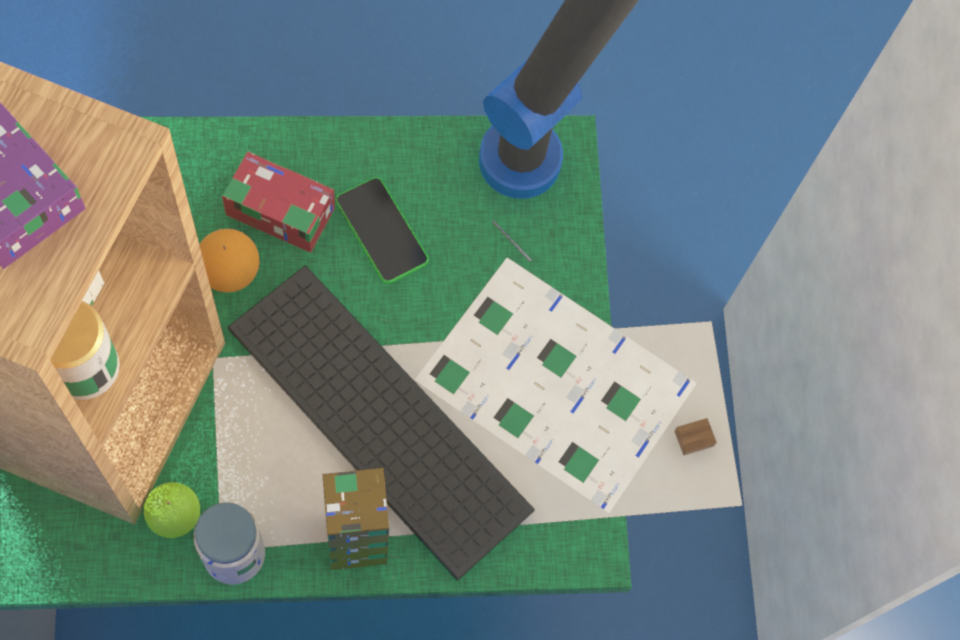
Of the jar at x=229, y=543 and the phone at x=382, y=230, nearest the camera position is the jar.
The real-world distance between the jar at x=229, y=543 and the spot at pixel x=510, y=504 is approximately 0.35m.
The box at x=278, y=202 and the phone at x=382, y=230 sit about 0.14m from each other.
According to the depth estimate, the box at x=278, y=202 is 1.92m from the camera.
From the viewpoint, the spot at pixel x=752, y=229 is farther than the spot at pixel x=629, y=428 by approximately 0.98m.
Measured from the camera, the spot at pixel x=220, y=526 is 1.70m away.
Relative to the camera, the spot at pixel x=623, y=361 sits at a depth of 1.94m.
